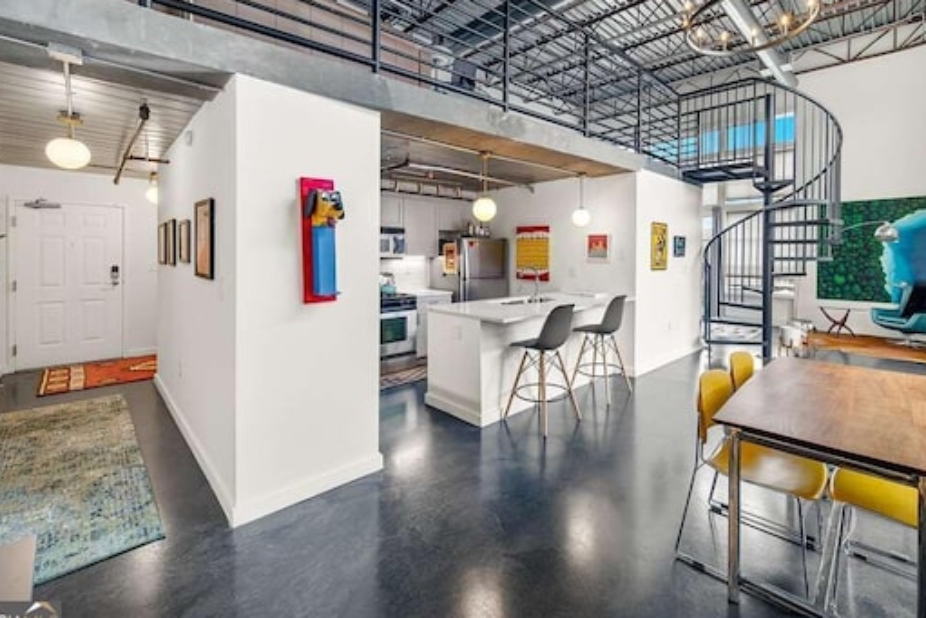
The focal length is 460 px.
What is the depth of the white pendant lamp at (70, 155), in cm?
254.3
